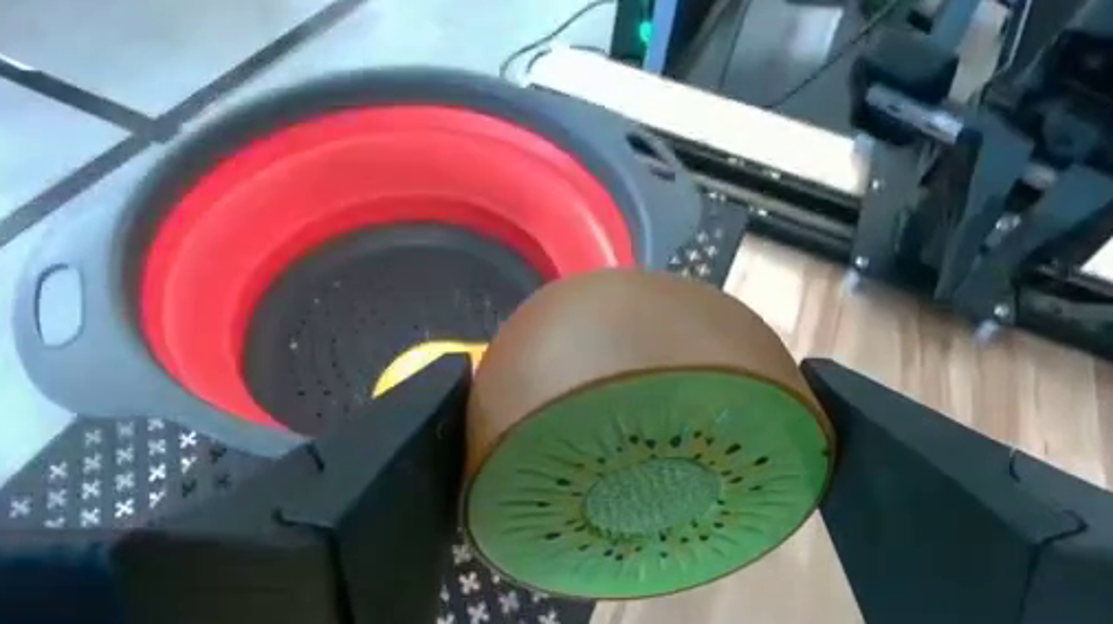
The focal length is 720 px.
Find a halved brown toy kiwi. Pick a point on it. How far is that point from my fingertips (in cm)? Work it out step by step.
Where the fingertips would meet: pixel (640, 403), depth ≈ 11.0 cm
Halved brown toy kiwi: pixel (649, 436), depth ≈ 8.5 cm
Ahead = object depth - fingertip depth = 8.5 - 11.0 = -2.5 cm
Right of the fingertips ≈ -0.1 cm
Down from the fingertips ≈ 0.0 cm
Total distance = sqrt(ahead^2 + right^2 + down^2) = sqrt((-2.5)^2 + (-0.1)^2 + 0.0^2) = 2.5 cm
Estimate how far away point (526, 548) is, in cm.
9.5
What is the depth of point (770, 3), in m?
2.565
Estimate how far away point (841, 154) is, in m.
0.681
